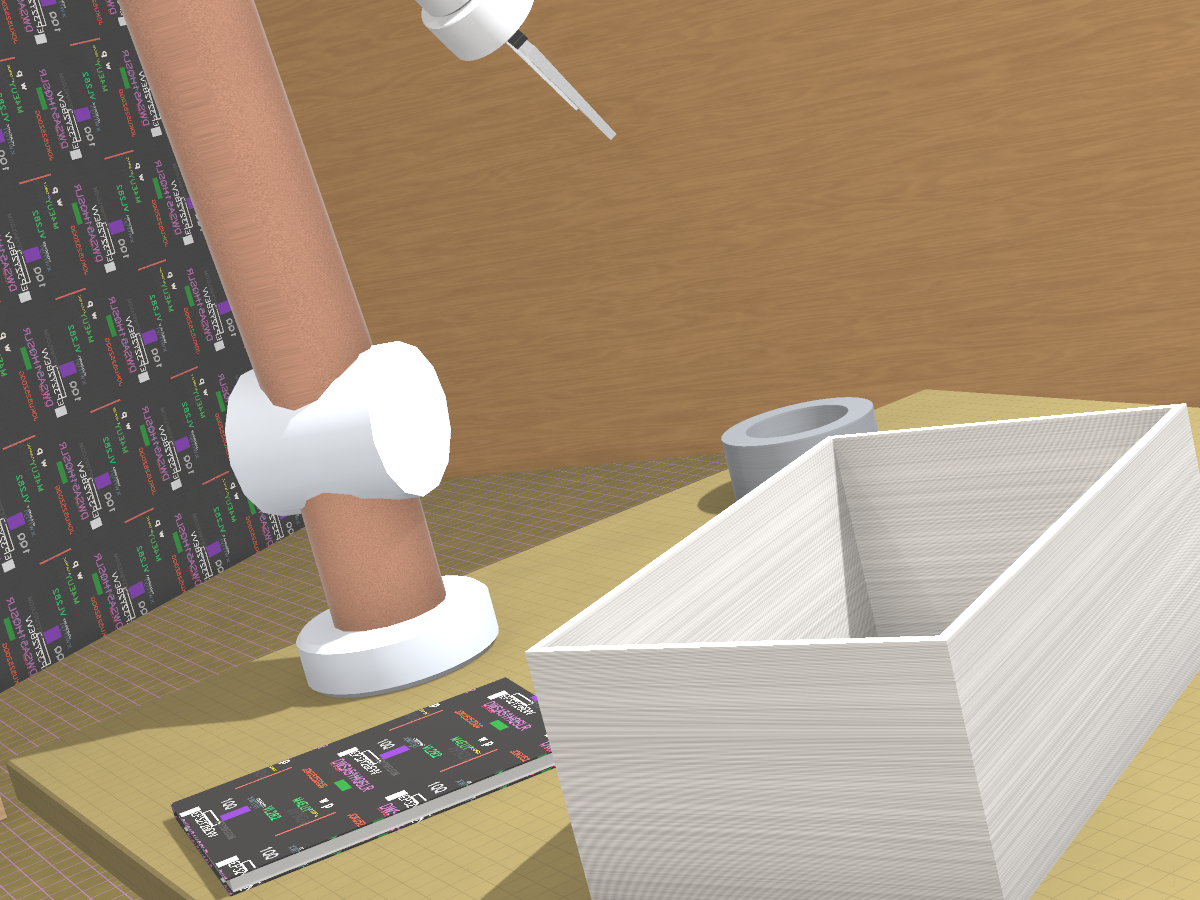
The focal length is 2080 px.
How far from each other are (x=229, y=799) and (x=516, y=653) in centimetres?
22.8

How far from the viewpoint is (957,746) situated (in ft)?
2.621

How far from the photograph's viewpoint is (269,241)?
1235mm

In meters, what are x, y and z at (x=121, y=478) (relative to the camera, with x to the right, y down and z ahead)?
(-1.099, 0.065, 4.783)

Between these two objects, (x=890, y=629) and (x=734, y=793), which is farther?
(x=890, y=629)

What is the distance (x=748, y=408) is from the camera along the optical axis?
4851mm

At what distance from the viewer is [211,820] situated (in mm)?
1119

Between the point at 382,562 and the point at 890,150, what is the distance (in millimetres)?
3327

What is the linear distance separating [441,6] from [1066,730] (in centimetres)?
91.3

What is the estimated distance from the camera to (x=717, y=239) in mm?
4750

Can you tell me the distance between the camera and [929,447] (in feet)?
3.613

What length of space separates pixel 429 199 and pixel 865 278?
46.30 inches

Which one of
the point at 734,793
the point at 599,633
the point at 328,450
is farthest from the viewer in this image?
the point at 328,450

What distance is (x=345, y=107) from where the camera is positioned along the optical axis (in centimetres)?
519.1

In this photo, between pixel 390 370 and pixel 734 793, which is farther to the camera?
pixel 390 370

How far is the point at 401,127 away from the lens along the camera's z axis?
5.119 metres

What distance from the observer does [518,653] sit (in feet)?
4.266

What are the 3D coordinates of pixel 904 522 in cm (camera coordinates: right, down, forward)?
(16.4, 3.9, 112.4)

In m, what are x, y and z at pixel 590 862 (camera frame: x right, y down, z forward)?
(-0.004, 0.182, 0.920)

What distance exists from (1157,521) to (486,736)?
1.254ft

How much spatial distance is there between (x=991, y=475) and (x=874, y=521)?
0.076 metres

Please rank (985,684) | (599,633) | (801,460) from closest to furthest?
1. (985,684)
2. (599,633)
3. (801,460)

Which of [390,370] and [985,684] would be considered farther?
[390,370]
